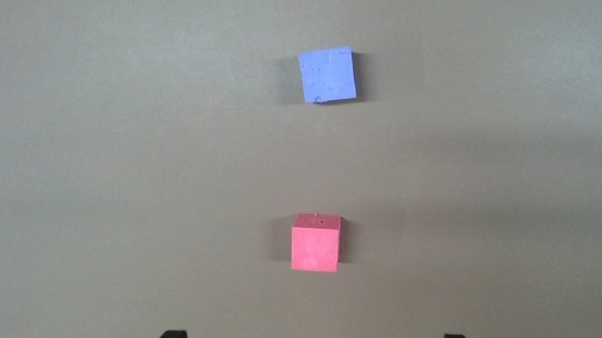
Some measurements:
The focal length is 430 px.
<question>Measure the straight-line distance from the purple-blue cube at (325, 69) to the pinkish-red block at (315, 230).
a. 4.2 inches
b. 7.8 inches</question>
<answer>b.</answer>
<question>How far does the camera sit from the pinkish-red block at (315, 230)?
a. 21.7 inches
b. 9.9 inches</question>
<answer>a.</answer>
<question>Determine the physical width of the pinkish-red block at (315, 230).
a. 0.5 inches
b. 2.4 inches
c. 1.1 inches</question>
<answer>b.</answer>
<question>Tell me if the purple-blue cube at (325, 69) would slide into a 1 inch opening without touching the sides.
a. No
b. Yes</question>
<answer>a.</answer>
